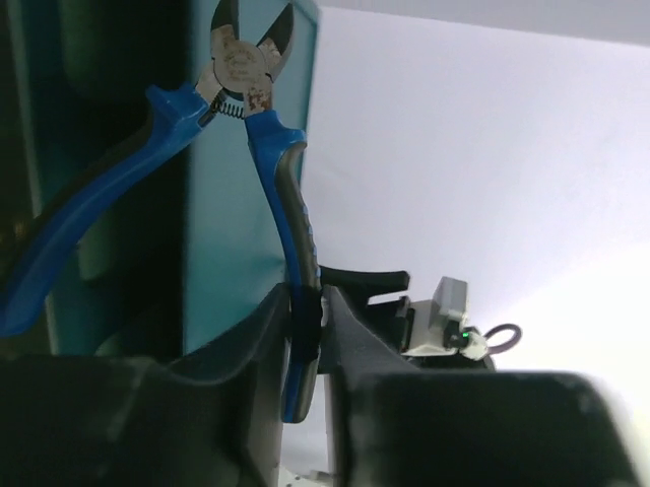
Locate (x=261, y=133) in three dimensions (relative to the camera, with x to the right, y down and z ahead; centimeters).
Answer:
(-1.9, -3.4, 11.9)

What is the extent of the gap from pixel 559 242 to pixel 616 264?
10.9cm

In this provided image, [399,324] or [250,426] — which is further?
[399,324]

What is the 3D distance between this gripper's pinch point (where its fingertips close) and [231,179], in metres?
0.11

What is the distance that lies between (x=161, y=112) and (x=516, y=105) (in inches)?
27.87

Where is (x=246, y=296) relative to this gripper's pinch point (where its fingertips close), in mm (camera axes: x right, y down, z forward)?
(-52, 20, 150)

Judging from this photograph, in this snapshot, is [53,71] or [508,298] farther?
[508,298]

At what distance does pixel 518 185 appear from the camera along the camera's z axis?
71.1cm

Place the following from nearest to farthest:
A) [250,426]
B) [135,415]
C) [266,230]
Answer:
[135,415], [250,426], [266,230]

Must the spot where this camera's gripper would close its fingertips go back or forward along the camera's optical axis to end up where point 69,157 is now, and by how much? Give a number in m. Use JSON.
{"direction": "forward", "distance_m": 0.046}

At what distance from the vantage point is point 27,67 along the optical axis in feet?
0.56

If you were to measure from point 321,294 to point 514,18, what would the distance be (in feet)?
2.23

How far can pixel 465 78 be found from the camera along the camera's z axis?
0.68 metres

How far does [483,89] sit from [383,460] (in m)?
0.76

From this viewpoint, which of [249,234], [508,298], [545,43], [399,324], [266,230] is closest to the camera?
[249,234]

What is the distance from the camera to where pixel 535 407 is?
0.03m

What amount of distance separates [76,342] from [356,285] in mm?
257

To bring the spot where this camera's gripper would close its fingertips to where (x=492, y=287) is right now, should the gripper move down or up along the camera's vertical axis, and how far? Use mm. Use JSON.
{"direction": "down", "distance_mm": 63}

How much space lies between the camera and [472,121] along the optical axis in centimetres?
69.9

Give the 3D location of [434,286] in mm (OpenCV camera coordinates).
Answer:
(218, 80, 784)

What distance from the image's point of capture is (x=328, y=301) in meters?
0.12

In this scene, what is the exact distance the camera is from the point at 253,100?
4.81 inches

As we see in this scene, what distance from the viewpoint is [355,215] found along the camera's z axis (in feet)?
2.54

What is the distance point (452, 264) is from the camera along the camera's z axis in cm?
76.7

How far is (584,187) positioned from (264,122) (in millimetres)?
749

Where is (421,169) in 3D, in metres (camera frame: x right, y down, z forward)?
(0.182, -0.141, 0.734)

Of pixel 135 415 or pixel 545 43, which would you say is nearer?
pixel 135 415
